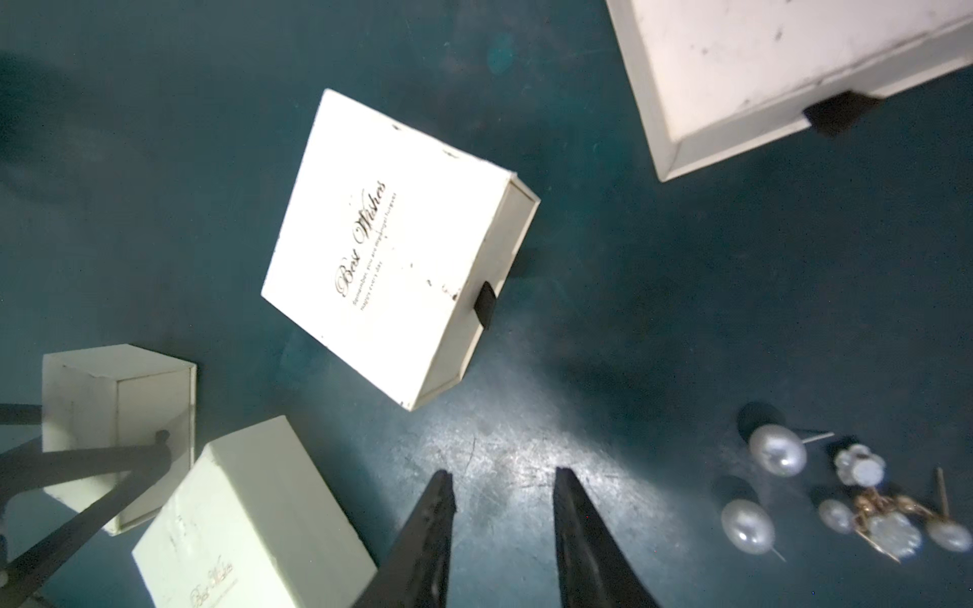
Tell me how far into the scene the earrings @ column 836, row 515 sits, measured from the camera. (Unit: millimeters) 102
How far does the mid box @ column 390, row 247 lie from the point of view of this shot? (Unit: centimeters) 11.4
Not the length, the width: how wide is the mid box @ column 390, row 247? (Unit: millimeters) 85
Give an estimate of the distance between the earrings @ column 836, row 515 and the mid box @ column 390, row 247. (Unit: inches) 6.2
